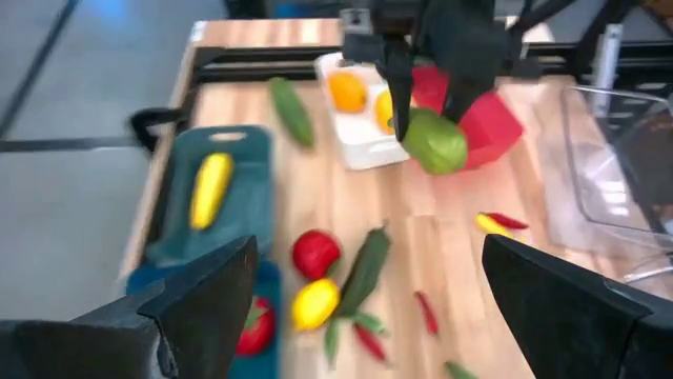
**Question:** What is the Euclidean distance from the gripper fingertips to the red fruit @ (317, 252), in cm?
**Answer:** 32.0

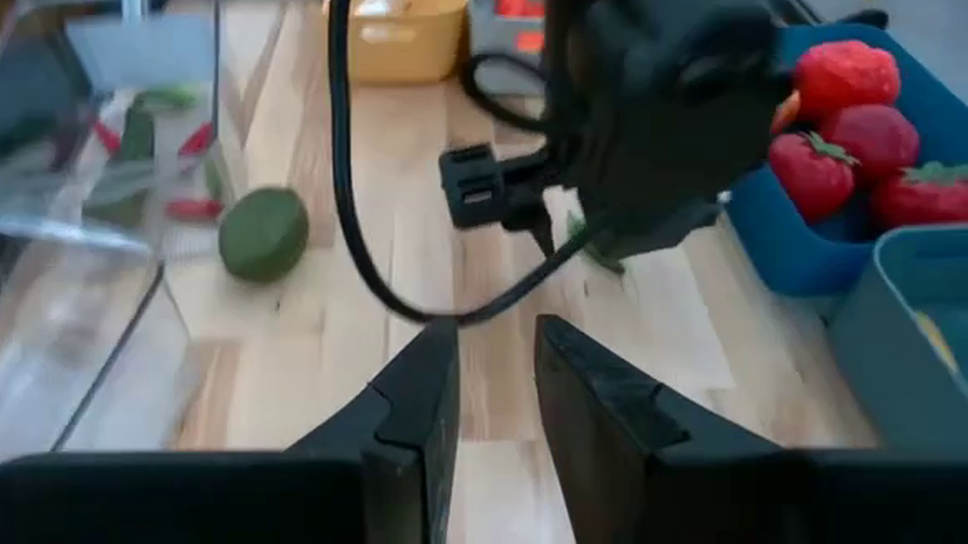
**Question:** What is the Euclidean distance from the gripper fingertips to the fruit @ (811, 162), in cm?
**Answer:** 37.1

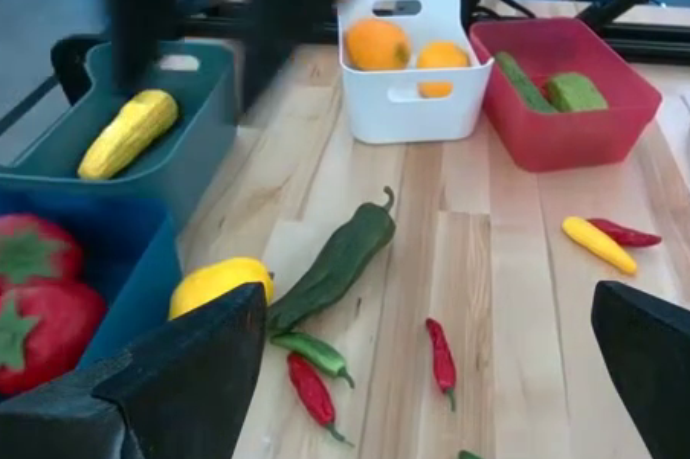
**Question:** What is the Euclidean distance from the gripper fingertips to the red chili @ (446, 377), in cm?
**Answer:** 20.8

